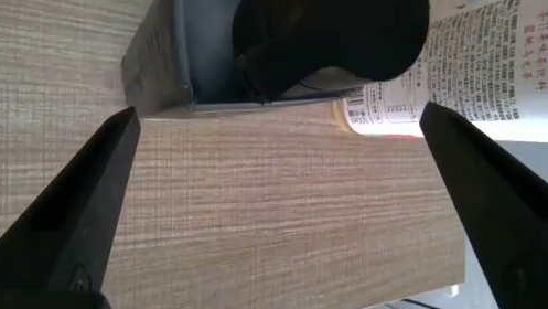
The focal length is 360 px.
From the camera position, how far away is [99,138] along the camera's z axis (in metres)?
0.097

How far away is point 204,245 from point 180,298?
2.9 cm

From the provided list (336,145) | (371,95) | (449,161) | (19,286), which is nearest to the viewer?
(19,286)

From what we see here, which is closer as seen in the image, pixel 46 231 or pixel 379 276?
pixel 46 231

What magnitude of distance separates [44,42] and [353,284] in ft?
0.741

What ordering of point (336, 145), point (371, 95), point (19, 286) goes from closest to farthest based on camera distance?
point (19, 286), point (371, 95), point (336, 145)

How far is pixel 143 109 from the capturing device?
0.428 ft

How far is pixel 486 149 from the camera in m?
0.098

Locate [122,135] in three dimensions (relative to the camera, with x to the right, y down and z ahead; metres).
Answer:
(-0.045, -0.006, 0.102)

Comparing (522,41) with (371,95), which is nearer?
(522,41)

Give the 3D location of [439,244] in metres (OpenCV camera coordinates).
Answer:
(0.125, 0.068, 0.286)

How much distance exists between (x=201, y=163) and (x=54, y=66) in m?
0.083

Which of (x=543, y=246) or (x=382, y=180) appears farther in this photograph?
(x=382, y=180)

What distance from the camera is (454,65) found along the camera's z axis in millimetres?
152

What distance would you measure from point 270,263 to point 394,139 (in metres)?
0.122

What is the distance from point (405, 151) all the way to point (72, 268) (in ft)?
0.776

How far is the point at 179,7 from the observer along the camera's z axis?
0.076 metres

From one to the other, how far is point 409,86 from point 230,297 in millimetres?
145

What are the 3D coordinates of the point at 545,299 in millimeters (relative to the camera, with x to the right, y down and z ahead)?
(54, 29, 76)

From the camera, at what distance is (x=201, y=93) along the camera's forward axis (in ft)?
0.258

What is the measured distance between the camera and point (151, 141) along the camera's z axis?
175 millimetres

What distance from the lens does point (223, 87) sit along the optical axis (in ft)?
0.263

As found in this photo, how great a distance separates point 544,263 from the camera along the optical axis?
76mm
